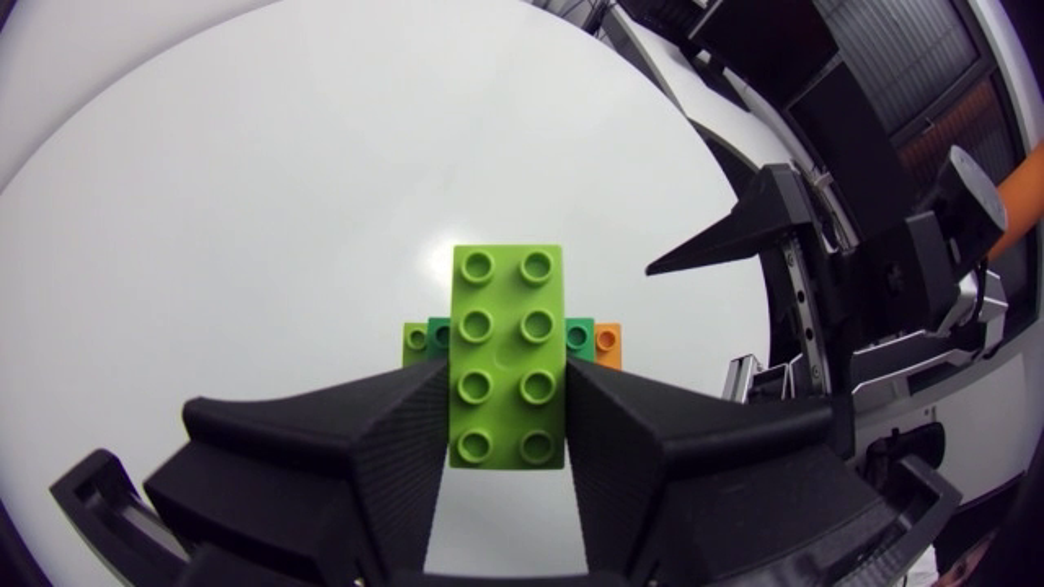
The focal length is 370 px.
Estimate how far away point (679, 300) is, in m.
0.449
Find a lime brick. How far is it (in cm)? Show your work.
Location: (506, 354)
Edges: (449, 357), (565, 357)
Span in the image = 565 - 449 = 116 px
True span: about 3.0 cm
Distance from the camera = focal length * true span / span in the image = 370 * 3.0 / 116 = 9.6 cm
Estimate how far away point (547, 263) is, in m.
0.099
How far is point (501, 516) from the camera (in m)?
0.251
